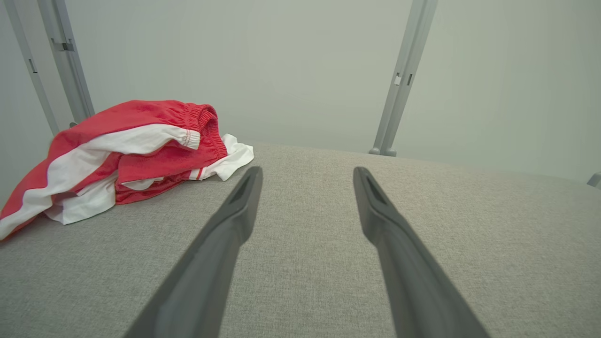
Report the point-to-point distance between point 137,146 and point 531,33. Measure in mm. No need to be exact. 980 mm
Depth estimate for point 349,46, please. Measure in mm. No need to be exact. 633 mm
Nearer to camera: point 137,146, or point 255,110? point 137,146
